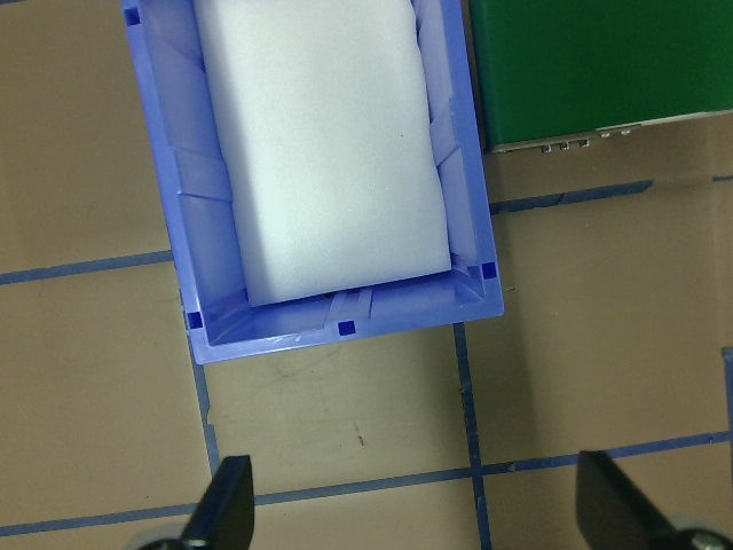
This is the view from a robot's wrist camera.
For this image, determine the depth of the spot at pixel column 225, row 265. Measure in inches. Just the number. 16.8
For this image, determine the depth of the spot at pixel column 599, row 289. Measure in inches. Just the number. 19.4
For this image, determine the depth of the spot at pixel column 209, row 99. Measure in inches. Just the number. 17.3
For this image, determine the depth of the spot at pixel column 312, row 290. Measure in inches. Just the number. 18.4
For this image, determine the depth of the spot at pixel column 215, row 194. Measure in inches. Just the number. 16.7
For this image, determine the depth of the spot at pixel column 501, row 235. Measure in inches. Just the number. 19.2
